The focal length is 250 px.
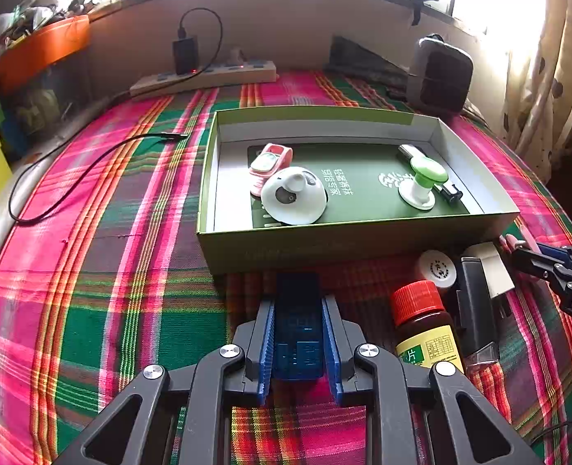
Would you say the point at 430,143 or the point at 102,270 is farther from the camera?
the point at 430,143

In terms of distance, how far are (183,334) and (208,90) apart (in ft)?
1.225

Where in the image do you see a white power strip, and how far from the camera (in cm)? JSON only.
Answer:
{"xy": [205, 79], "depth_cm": 34.7}

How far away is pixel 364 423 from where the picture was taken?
0.294ft

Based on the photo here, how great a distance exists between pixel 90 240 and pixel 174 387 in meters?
0.151

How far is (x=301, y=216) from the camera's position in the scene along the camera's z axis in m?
0.156

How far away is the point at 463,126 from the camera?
1.128 feet

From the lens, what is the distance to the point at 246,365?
0.073m

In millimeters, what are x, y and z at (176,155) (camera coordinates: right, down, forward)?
(-104, -73, 217)

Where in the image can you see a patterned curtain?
(559, 80)

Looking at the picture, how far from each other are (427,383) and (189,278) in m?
0.128

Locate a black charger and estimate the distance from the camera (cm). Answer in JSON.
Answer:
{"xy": [183, 54], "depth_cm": 32.1}

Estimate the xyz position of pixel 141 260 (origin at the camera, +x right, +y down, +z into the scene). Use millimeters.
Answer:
(-93, 17, 144)

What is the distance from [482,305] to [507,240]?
4.49 inches

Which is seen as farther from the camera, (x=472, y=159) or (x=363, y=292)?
(x=472, y=159)

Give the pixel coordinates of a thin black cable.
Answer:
(85,173)

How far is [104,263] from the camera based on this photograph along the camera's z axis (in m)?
0.140

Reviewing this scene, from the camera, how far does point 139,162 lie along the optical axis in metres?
0.211

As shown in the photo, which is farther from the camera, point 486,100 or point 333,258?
point 486,100

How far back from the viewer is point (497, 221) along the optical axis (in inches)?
5.68

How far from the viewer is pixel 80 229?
0.157 meters
